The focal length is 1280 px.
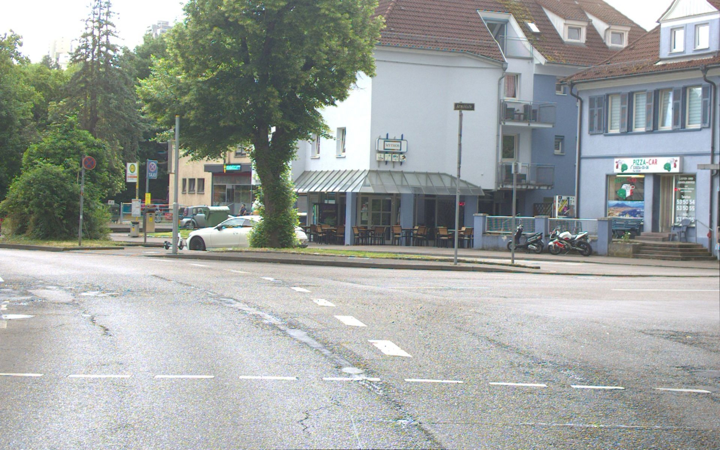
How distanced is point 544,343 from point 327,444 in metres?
7.05

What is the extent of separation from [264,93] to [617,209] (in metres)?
21.3

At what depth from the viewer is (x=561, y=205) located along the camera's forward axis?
61933 millimetres

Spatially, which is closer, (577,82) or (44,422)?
(44,422)

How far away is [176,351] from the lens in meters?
12.6

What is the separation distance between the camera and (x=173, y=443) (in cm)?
795

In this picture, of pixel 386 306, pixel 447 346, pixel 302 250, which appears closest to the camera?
pixel 447 346

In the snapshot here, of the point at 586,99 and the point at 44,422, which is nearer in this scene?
the point at 44,422

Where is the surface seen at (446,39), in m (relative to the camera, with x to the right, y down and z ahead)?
(4.02, -8.12, 58.18)

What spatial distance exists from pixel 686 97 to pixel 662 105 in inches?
55.7

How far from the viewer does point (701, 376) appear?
12.2m

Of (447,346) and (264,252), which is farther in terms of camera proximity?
(264,252)

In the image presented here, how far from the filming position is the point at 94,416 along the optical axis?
8.93 metres

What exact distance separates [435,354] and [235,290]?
8.69 meters

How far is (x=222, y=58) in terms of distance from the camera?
3886 cm

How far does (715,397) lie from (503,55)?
4862 cm

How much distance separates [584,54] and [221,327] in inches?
1915

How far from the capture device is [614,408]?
992 centimetres

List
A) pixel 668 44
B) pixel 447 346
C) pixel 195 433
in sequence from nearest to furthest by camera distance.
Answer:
pixel 195 433 < pixel 447 346 < pixel 668 44

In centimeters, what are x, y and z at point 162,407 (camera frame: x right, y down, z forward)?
(-142, 136, 939)

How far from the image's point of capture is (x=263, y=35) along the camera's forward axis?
36911mm

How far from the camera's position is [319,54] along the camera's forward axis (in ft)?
115

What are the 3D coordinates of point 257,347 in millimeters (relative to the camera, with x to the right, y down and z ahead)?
(-1030, 1296, 13245)
